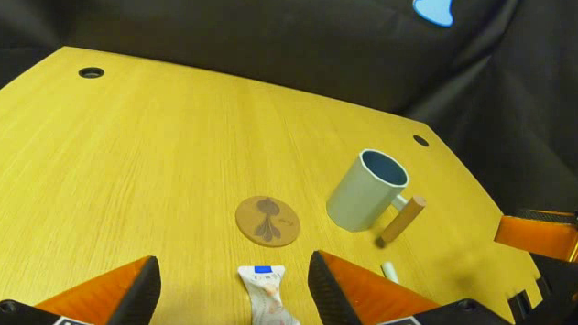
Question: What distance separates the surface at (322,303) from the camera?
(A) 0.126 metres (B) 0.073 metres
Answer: (A)

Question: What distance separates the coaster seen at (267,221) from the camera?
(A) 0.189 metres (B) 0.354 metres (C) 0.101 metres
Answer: (B)

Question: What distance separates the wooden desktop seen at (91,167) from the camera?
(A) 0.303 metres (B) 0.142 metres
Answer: (A)

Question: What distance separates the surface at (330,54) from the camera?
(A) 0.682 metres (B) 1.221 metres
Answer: (A)

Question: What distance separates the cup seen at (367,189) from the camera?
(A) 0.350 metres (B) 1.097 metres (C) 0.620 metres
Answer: (A)

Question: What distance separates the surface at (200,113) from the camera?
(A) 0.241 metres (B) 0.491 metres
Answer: (B)

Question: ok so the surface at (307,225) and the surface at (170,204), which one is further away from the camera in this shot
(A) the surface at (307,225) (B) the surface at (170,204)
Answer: (A)

